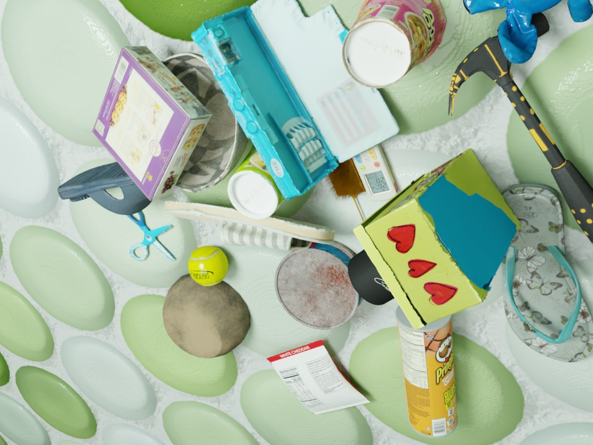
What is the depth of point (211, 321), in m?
0.972
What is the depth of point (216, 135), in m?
0.724
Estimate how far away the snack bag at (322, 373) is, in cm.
98.5
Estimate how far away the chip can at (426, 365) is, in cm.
83.7
